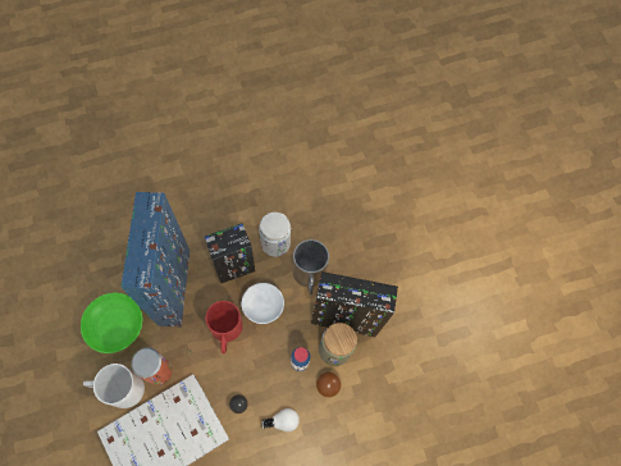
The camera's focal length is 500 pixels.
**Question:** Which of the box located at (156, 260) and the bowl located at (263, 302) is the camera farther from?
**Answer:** The bowl.

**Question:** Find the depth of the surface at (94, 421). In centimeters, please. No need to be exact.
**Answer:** Around 109 centimeters.

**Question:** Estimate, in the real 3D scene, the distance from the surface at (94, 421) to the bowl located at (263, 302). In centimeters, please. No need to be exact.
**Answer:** Around 48 centimeters.

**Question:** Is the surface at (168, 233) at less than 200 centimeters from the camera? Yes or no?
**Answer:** Yes.

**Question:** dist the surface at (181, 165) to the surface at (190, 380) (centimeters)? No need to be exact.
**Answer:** Around 59 centimeters.

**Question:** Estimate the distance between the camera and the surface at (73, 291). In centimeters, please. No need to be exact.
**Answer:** Around 122 centimeters.

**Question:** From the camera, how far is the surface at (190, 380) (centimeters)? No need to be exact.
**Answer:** Around 113 centimeters.

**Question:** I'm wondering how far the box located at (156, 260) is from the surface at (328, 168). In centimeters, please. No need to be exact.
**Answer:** Around 61 centimeters.

